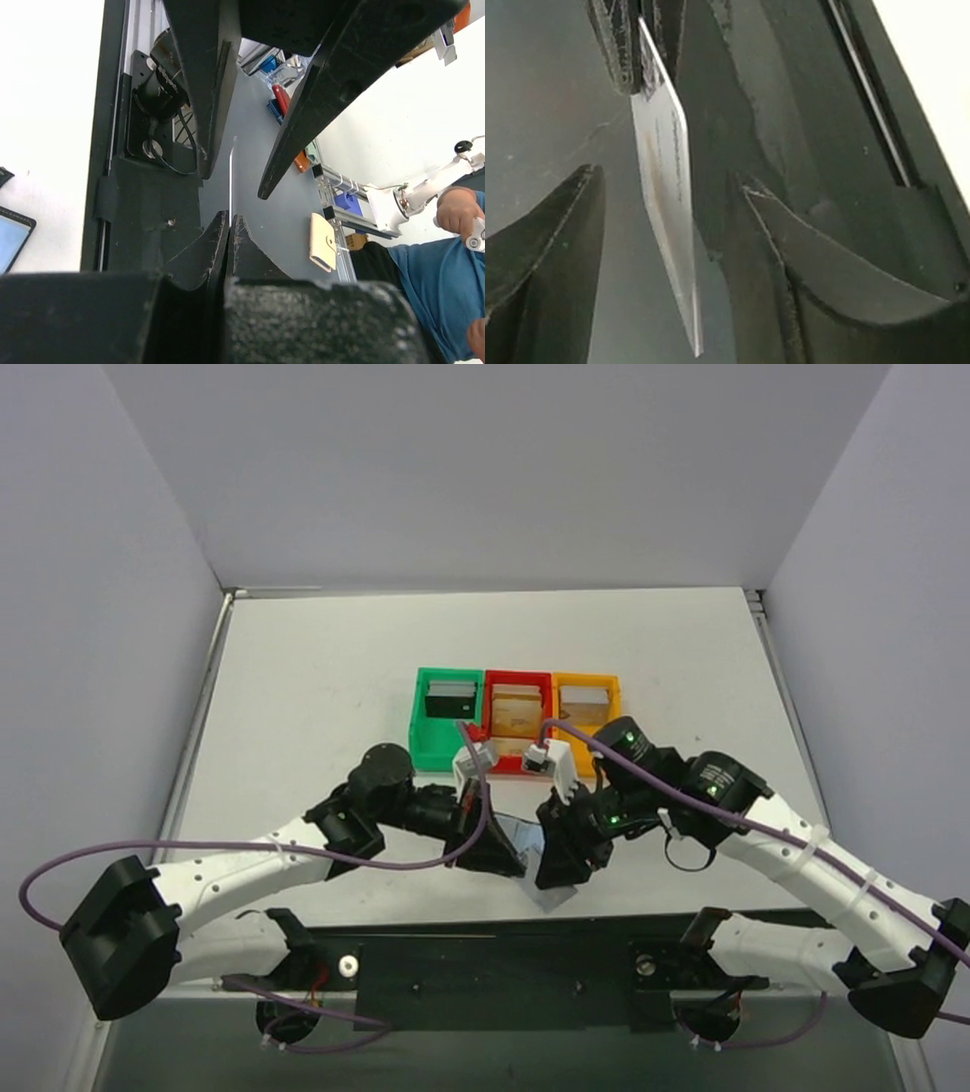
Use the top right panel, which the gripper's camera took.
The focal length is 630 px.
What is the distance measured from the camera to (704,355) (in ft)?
1.451

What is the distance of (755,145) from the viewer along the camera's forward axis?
1.248 feet

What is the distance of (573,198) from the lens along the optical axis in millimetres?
116

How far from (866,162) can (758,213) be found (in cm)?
24.9

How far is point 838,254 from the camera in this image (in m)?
0.096

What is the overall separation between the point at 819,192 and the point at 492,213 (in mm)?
289

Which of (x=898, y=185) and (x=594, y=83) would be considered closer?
(x=898, y=185)

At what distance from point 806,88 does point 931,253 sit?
0.110 m

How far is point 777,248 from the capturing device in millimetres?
97

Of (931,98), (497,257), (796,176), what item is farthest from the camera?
(796,176)

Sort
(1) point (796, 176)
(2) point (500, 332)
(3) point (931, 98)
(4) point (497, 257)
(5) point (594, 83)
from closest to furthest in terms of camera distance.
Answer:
(2) point (500, 332) < (4) point (497, 257) < (3) point (931, 98) < (1) point (796, 176) < (5) point (594, 83)

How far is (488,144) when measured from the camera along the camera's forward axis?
49.7 centimetres

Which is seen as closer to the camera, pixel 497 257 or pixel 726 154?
pixel 497 257

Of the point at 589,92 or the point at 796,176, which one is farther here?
the point at 589,92

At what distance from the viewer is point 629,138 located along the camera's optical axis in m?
0.425

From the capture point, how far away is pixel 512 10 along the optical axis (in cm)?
44.7

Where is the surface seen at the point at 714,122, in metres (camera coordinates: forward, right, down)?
(0.389, -0.009, -0.037)

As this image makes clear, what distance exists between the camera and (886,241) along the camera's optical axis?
1.178 feet

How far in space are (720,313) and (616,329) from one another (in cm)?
9.6

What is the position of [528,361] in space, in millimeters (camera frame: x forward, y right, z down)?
(76, -24, 21)

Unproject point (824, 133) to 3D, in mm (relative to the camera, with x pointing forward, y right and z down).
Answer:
(358, 54, -28)

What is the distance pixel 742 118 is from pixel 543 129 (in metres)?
0.169
